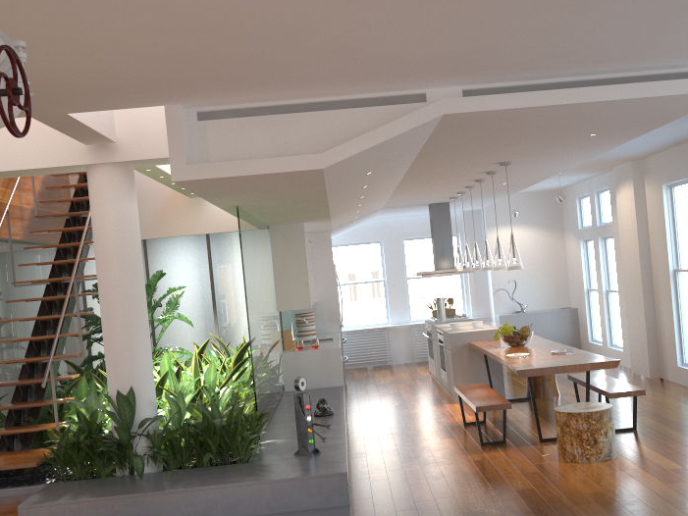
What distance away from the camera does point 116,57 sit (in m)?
3.99

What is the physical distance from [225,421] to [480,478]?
2006 mm

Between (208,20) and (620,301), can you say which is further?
(620,301)

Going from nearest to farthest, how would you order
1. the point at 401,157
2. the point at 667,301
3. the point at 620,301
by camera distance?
the point at 401,157
the point at 667,301
the point at 620,301

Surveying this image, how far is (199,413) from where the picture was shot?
6.53m

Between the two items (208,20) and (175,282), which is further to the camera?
(175,282)

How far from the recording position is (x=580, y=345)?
14.1 m

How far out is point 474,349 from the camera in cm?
1014

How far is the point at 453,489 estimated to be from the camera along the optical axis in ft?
20.6

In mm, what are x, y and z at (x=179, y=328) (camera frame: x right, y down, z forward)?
(-1982, 848, 10571)

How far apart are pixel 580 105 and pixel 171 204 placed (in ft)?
20.8

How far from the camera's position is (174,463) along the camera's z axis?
6202 millimetres

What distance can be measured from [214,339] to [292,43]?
6994 millimetres

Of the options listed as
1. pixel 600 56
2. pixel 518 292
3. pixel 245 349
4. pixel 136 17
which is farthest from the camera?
pixel 518 292

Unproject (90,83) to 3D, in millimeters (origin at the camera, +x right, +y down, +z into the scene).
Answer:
(-1261, -868, 4443)

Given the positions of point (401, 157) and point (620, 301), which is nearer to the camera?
point (401, 157)

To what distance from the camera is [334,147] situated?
5.24 metres

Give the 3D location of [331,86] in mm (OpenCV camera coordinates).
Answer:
(-70, -968, 4968)

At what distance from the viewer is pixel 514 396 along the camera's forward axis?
10210 mm

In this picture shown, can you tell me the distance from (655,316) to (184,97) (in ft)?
24.7

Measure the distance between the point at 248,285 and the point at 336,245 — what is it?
26.1 ft

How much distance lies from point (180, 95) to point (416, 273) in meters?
7.53

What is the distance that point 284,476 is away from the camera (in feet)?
18.5
